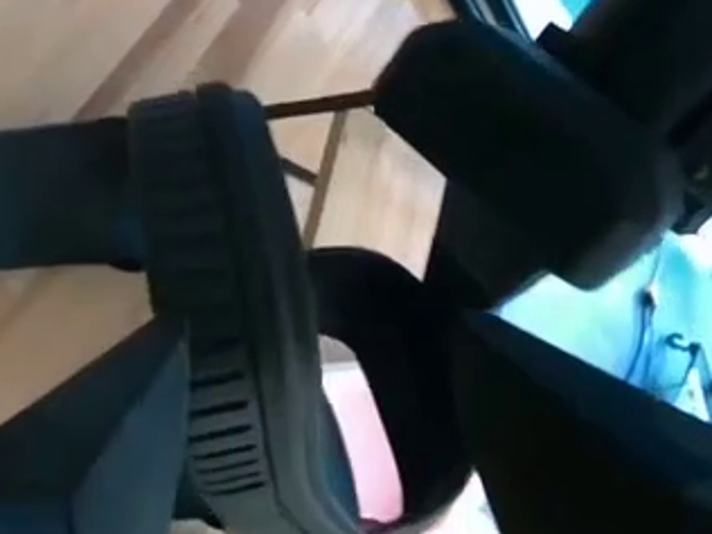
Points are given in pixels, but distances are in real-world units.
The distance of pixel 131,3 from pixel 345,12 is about 22.0 centimeters.
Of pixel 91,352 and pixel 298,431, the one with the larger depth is pixel 91,352.
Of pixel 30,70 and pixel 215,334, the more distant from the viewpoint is pixel 30,70.
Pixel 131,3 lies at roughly 47.5 centimeters from the camera.
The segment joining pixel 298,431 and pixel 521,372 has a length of 5.7 centimeters.
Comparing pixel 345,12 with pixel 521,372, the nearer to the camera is pixel 521,372.
